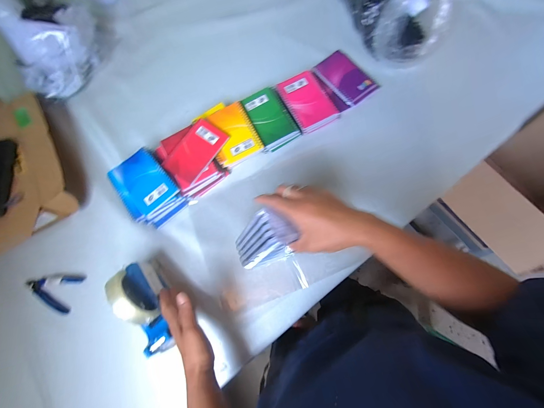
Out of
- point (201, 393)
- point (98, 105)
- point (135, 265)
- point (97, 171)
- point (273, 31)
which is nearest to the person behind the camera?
point (201, 393)

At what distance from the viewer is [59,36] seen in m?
0.527

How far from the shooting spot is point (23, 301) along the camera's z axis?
18.62 inches

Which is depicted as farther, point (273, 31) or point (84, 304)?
point (273, 31)

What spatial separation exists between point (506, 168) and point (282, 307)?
3.335 ft

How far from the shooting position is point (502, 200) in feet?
2.062

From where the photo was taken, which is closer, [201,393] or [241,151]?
[201,393]

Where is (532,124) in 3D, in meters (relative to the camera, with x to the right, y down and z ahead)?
(0.823, -0.250, 0.746)

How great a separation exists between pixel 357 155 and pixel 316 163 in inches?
3.50

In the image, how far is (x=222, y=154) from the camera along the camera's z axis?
504 millimetres

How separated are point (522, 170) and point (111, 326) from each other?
133.2 centimetres

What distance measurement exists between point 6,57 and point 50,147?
400mm

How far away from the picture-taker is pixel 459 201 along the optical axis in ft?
2.450

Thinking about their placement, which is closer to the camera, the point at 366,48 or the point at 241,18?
the point at 366,48

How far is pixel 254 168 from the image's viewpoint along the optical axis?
0.535 metres

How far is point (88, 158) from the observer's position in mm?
538

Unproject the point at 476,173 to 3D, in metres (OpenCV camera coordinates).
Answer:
(0.571, -0.084, 0.660)

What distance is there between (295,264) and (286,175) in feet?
0.648

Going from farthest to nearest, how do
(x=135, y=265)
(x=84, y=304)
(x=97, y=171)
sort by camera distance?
(x=97, y=171) > (x=84, y=304) > (x=135, y=265)

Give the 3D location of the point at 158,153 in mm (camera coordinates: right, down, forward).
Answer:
(-242, -107, 502)

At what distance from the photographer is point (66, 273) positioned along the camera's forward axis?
1.606 ft

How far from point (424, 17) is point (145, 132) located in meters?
0.699

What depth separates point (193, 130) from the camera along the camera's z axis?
0.509 m
